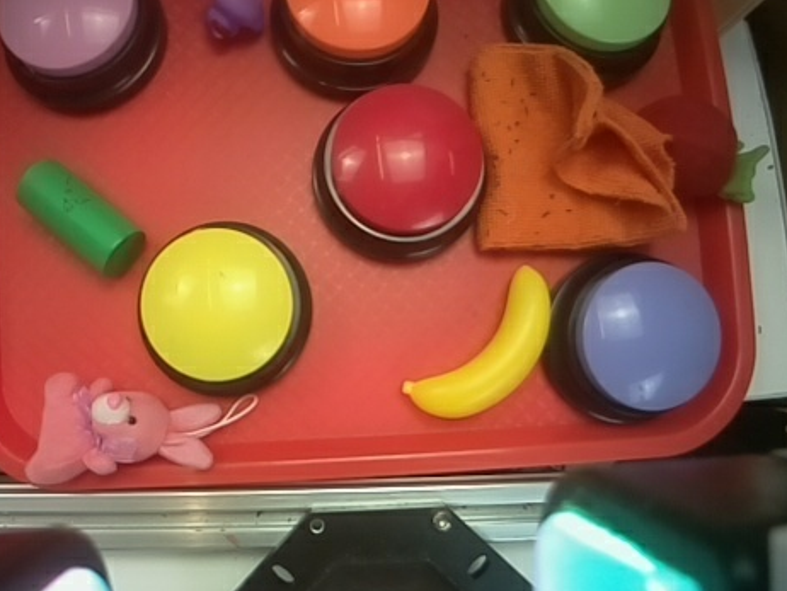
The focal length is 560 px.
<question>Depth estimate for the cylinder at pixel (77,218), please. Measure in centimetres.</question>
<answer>It's 25.9 cm away.</answer>
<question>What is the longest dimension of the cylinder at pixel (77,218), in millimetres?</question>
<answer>Somewhere around 65 mm.</answer>
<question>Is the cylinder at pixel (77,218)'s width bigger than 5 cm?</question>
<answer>No.</answer>
